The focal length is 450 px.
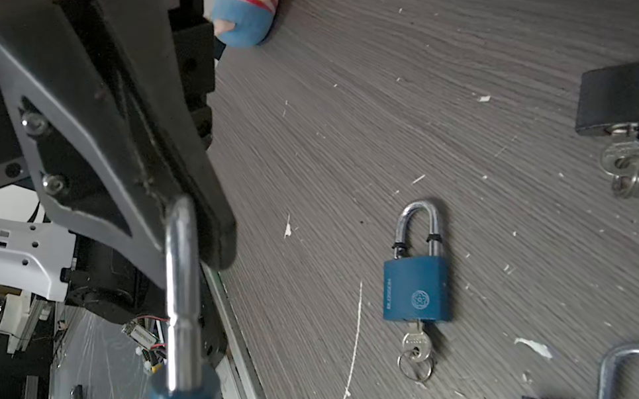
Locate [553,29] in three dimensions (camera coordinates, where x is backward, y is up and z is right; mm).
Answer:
(-292, 88, 120)

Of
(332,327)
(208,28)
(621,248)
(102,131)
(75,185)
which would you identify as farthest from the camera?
(332,327)

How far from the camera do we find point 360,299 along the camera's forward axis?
332 mm

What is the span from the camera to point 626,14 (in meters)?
0.270

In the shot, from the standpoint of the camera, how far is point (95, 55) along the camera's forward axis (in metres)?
0.120

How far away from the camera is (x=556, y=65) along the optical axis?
286mm

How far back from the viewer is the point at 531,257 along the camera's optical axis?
0.872 ft

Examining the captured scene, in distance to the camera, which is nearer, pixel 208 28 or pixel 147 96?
pixel 147 96

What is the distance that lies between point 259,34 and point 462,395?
1.303ft

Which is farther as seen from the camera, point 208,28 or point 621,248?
point 621,248

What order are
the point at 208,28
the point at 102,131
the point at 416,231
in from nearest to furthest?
the point at 102,131, the point at 208,28, the point at 416,231

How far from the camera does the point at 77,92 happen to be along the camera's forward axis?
0.311 feet

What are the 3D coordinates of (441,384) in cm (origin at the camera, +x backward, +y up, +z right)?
(-27.8, -9.6, 6.2)

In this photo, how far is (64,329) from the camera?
85.8 cm

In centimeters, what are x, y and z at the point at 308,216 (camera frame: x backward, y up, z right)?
(-39.7, -1.4, -1.4)

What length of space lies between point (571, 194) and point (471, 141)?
6.2 cm

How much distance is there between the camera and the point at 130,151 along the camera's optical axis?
0.093 m

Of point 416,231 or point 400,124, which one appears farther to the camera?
point 400,124

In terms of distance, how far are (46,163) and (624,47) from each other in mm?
271

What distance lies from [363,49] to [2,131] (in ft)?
1.075

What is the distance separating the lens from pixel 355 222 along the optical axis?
35.5cm

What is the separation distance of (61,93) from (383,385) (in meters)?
0.264

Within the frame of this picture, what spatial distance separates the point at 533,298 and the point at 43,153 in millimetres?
237
